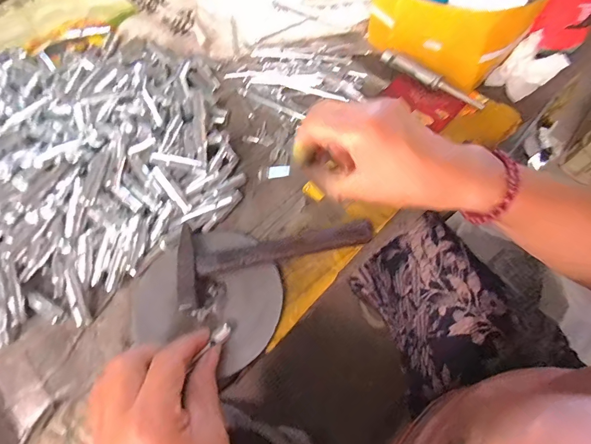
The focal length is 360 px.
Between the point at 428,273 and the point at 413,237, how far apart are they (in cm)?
4.6

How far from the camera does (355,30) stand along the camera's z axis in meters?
0.444

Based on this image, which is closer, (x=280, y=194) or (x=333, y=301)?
(x=280, y=194)

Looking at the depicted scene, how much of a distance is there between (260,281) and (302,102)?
0.727 feet

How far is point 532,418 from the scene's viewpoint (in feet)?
0.828

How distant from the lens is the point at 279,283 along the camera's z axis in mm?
325

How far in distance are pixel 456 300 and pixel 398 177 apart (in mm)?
229

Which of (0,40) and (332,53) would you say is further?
(0,40)

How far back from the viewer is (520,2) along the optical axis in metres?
0.333

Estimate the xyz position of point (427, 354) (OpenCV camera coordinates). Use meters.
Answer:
(0.166, 0.164, 0.444)

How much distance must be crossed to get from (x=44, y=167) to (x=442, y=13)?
40.0cm

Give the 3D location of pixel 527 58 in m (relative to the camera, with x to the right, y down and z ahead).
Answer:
(0.269, -0.188, 0.396)

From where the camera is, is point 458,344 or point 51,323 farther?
point 458,344

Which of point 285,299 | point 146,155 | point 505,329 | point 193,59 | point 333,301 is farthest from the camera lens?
point 333,301

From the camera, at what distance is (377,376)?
2.840 ft

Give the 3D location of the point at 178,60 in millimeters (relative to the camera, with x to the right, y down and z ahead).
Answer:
(-145, -204, 465)

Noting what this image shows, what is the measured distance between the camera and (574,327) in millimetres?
603

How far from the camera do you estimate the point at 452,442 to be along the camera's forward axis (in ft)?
0.991

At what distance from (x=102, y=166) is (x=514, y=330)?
1.576 feet

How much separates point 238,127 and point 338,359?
0.664 metres

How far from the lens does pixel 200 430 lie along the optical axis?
24.4cm

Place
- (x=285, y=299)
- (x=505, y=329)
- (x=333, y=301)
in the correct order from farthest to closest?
1. (x=333, y=301)
2. (x=505, y=329)
3. (x=285, y=299)

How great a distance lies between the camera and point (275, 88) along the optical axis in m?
0.430
